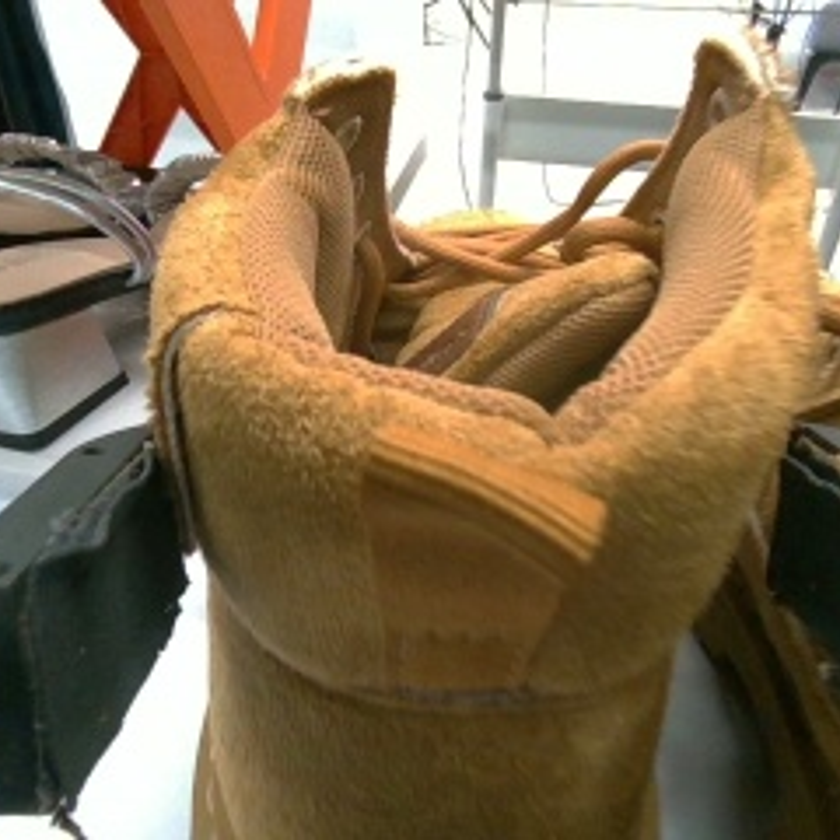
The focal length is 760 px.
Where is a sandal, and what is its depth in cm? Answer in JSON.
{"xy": [26, 369], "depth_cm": 25.0}
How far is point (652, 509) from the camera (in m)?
0.06
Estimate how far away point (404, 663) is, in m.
0.07
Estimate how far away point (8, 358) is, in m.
0.24
